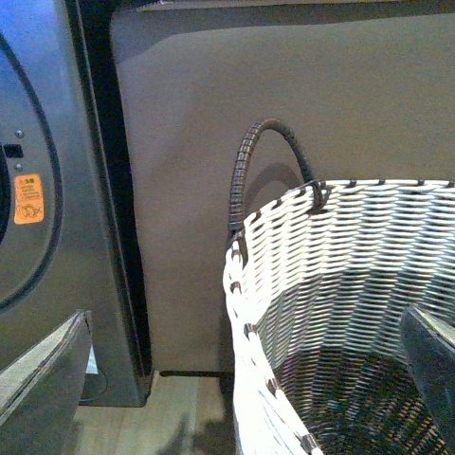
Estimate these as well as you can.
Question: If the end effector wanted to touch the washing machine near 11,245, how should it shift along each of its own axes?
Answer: 24.9 cm to the left, 17.8 cm down, 31.7 cm forward

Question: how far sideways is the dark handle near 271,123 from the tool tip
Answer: 4.9 cm to the right

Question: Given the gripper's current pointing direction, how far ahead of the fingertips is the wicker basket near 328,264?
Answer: approximately 30.3 cm

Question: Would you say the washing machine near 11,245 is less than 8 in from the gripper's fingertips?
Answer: no

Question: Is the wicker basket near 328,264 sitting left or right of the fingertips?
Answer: right

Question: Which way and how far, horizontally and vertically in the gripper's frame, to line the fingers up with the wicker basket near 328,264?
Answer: 14.1 cm to the right, 19.6 cm down

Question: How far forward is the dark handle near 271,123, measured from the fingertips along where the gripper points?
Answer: approximately 25.8 cm

